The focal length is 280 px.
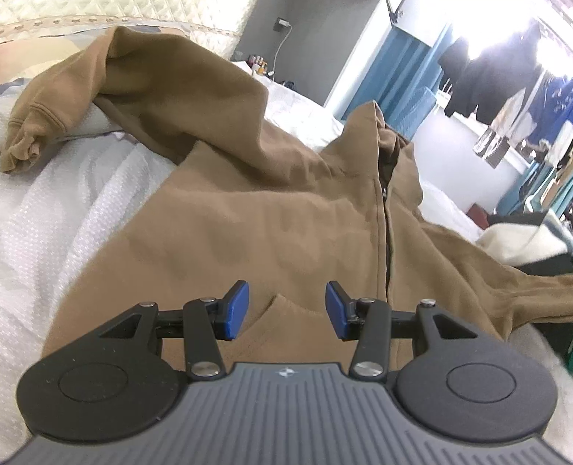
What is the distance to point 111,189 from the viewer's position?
0.848 ft

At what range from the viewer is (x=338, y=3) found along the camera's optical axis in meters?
1.19

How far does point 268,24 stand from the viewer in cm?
123.7

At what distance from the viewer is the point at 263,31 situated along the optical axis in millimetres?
1234

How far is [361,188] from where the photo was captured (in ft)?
1.69

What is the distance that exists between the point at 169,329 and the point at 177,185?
23.3 cm

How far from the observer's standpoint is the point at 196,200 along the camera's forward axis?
0.910ft

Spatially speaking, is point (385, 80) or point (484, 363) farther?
point (385, 80)

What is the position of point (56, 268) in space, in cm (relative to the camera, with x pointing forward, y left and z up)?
(18.1, 20.5, -3.4)

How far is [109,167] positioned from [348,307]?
1.127 feet

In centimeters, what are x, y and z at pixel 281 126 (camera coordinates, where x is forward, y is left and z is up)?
(68.6, 1.4, 27.7)

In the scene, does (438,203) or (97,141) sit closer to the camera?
(97,141)

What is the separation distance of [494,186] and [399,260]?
263.8 cm

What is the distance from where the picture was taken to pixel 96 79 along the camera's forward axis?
0.770 feet

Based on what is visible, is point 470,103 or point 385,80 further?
point 385,80

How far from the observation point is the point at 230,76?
331 millimetres

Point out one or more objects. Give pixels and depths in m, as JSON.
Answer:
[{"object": "raised sleeve", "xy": [148, 84], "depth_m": 0.330}]
